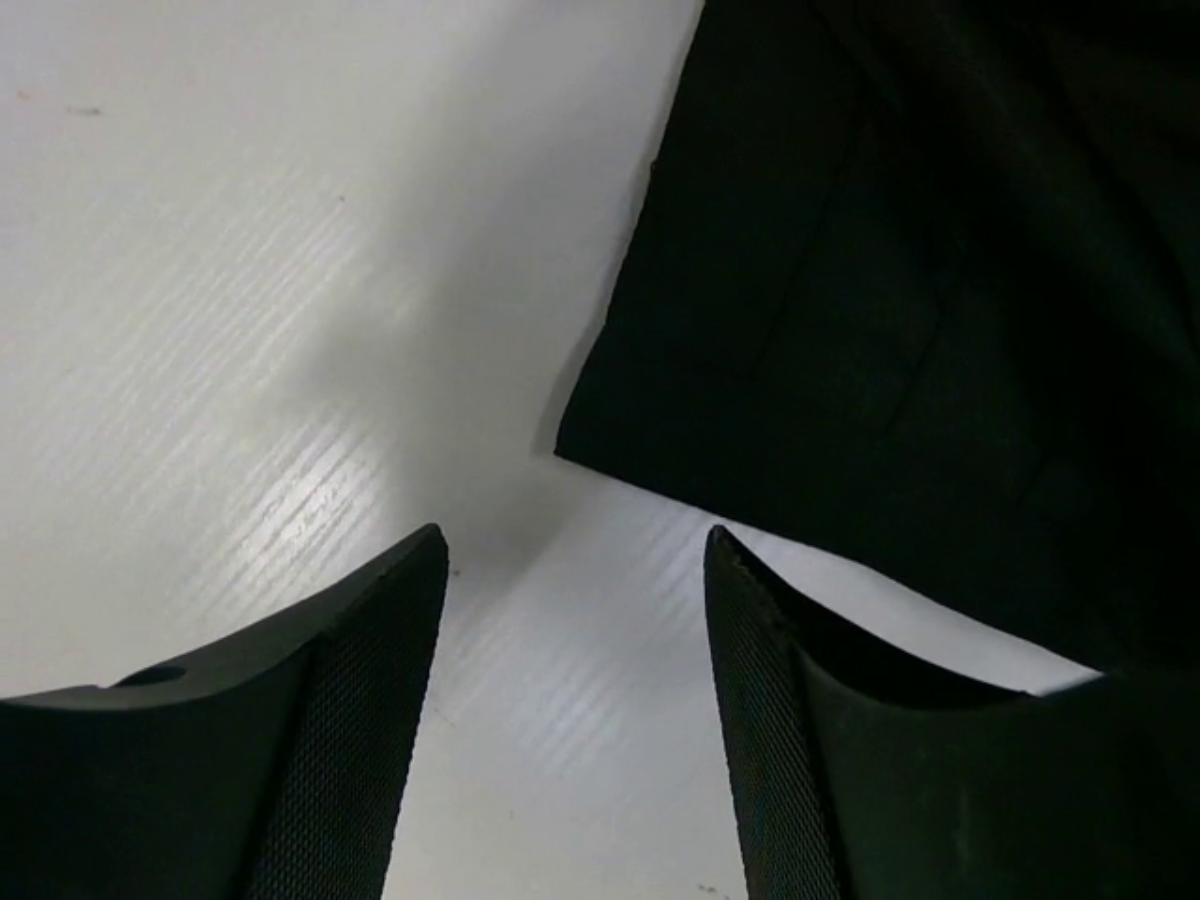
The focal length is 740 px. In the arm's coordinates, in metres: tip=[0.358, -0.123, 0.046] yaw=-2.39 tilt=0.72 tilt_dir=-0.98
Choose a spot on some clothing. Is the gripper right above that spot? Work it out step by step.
Clothing: pixel (897, 342)
Spot straight below the gripper: (556, 499)
Offset right in the image ≈ 0.086 m
Offset up in the image ≈ 0.040 m
Image right, in the arm's axes = (cos(yaw), sin(yaw)) = (cos(-2.39), sin(-2.39)) = (-0.731, -0.683)
Image up, in the arm's axes = (-sin(yaw), cos(yaw)) = (0.683, -0.731)
Move = offset right × image right + offset up × image up = 0.086 × (-0.731, -0.683) + 0.040 × (0.683, -0.731) = (-0.036, -0.088) m
Target = tip + move = (0.358, -0.123) + (-0.036, -0.088) = (0.322, -0.211) m
Length of the move = √((-0.036)² + (-0.088)²) = 0.095 m
Lined up (within 0.02 m)? 0.095 ≥ 0.02, so no
